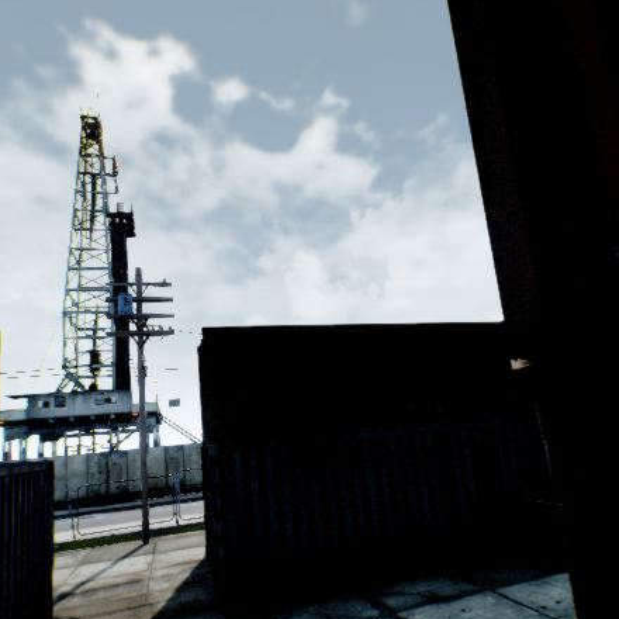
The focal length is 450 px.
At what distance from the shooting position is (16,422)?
31783 millimetres

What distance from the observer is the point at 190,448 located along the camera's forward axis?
31210 mm

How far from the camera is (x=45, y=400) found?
3277 cm

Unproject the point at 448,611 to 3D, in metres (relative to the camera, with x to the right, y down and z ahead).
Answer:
(2.23, 4.87, 6.72)

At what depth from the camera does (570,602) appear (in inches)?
259

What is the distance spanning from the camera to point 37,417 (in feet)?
106

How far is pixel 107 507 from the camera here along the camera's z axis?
27.1 meters

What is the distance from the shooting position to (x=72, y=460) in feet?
95.0

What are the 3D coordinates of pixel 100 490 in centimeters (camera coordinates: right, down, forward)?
(-1383, 1211, 2886)

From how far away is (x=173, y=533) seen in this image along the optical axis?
16.0m

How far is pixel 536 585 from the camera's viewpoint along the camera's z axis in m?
7.40

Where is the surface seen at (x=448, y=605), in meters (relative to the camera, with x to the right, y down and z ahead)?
(2.30, 4.93, 6.94)
